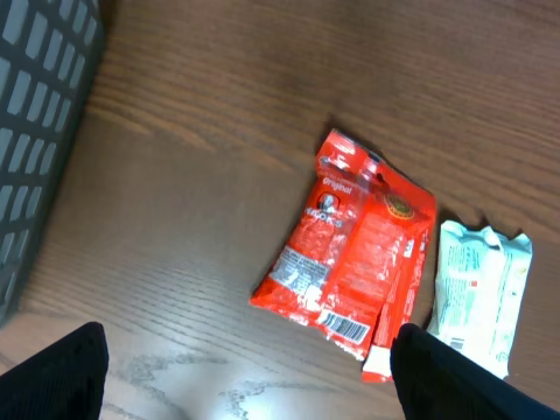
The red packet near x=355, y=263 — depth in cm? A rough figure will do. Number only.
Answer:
32
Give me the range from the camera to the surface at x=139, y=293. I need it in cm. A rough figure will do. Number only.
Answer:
34
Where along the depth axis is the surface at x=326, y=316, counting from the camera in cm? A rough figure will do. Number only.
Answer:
32
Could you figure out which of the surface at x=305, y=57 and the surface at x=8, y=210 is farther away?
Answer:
surface at x=305, y=57
